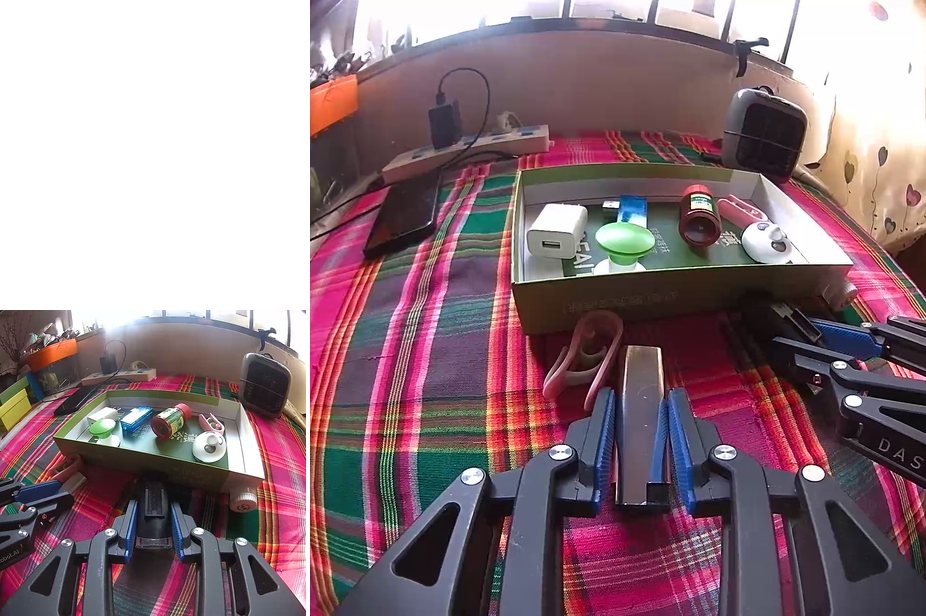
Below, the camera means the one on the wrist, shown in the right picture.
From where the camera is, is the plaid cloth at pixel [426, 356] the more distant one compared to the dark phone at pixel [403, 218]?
Nope.
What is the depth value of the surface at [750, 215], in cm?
About 22.8 cm.
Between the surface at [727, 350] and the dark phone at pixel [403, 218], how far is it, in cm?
About 29.3 cm.
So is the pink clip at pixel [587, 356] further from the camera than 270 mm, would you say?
Nope.
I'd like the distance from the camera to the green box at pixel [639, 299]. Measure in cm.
About 14.5 cm.
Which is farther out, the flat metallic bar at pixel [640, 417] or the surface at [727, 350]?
The surface at [727, 350].
